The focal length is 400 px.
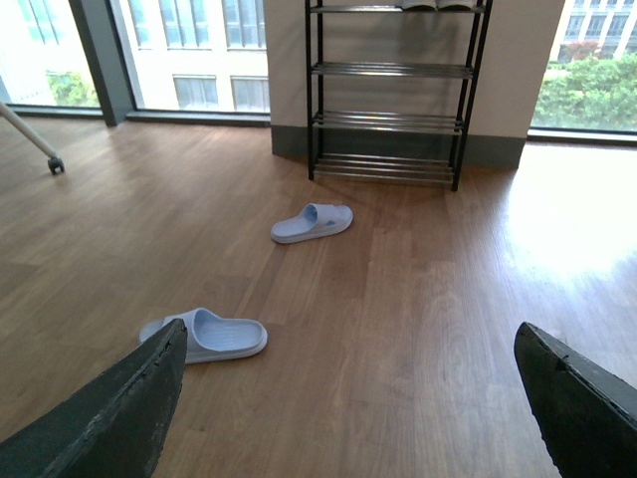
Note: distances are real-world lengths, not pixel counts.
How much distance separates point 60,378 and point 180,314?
0.23m

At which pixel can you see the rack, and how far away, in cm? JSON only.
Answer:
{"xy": [310, 90], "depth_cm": 129.7}

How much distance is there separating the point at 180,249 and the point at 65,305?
28.8cm

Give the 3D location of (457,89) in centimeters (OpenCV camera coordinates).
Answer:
(44.9, -50.1, 127.8)

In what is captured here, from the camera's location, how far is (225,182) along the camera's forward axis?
1.38 metres

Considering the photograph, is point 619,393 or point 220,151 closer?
point 619,393

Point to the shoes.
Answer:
(437, 5)

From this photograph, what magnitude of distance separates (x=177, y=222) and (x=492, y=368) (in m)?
0.89

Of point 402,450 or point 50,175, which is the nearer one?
point 402,450

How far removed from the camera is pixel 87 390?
7.2 cm

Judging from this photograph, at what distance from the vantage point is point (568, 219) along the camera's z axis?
117.0cm

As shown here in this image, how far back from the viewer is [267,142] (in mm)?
1725

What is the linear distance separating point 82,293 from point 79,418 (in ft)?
3.16

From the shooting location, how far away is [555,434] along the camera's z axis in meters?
0.08

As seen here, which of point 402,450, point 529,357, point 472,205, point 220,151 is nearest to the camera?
point 529,357

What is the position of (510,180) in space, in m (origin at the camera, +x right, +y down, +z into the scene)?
(0.681, -0.224, 1.405)

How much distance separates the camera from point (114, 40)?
1.76m

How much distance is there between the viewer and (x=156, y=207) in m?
1.22

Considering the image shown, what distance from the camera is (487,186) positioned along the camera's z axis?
4.443 feet
